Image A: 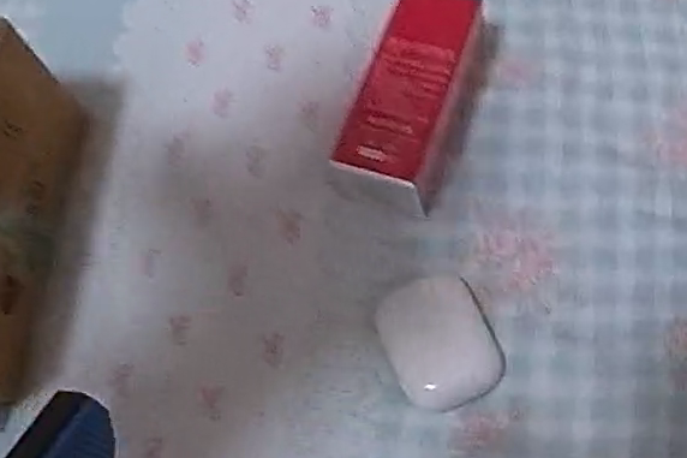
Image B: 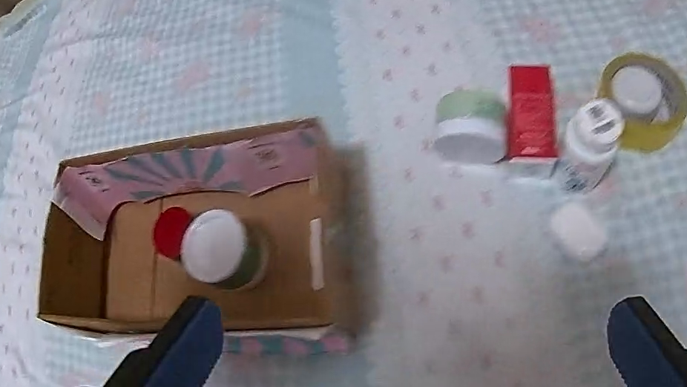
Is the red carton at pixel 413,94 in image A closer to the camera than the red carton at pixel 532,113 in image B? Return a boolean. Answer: True
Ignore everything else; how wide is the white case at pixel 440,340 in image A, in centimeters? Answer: 4.7 centimetres.
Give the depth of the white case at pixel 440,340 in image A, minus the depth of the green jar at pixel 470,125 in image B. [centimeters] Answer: -7.3 centimetres.
